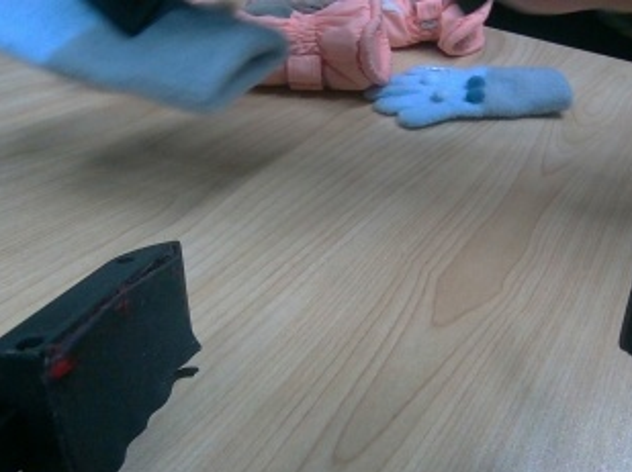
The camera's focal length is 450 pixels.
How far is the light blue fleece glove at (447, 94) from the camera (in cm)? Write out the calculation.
True size ≈ 12.9 cm
Opposite edges: (376, 102), (567, 82)
Size in the image = sqrt((567 - 376)^2 + (102 - 82)^2) = 192 px
Distance = focal length * true size / size in the image = 450 * 12.9 / 192 = 30.2 cm
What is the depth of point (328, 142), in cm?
25.2
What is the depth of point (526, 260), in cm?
18.9
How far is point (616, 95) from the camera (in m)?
0.33
